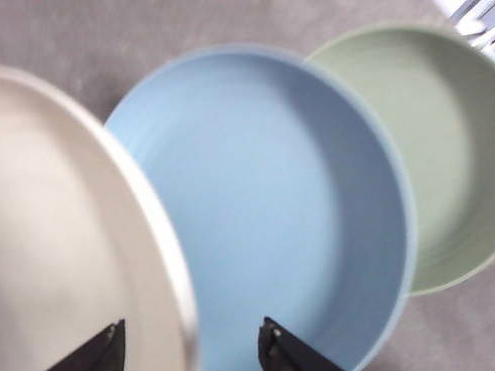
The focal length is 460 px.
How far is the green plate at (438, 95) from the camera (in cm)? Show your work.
True size ~ 17.0 cm
Opposite edges: (390, 26), (491, 258)
Size in pixels = sqrt((491 - 390)**2 + (258 - 26)**2) = 253 px
Depth = focal length * true size / size in pixels = 460 * 17.0 / 253 = 30.9 cm
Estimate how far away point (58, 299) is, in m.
0.21
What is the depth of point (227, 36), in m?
0.51
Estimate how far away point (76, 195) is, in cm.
18.7
